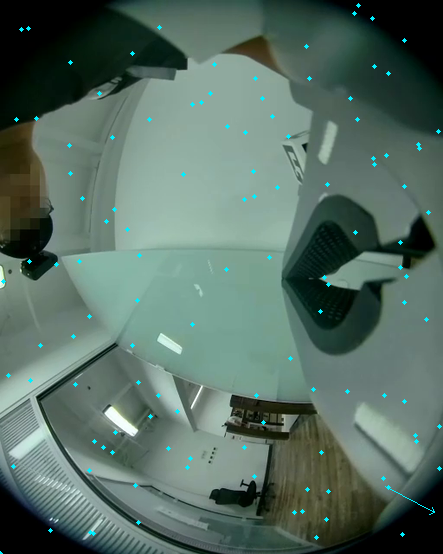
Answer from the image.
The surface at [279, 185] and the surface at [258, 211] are 180 mm apart.
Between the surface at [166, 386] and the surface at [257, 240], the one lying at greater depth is the surface at [166, 386].
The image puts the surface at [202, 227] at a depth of 720 mm.
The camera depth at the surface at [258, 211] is 626 mm.
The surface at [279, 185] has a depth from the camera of 560 mm.
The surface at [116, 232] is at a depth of 923 mm.
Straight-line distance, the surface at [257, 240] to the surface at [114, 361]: 2915 mm.
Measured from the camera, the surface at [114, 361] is 1734 mm away.
